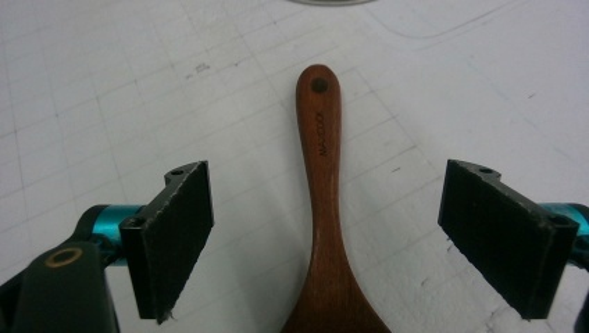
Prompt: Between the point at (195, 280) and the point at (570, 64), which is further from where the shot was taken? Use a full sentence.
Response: Between the point at (570, 64) and the point at (195, 280), the more distant from the lens is the point at (570, 64).

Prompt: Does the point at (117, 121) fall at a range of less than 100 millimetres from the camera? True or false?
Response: False.

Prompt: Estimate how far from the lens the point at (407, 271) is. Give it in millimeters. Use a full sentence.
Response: In camera coordinates, the point at (407, 271) has a depth of 129 millimetres.

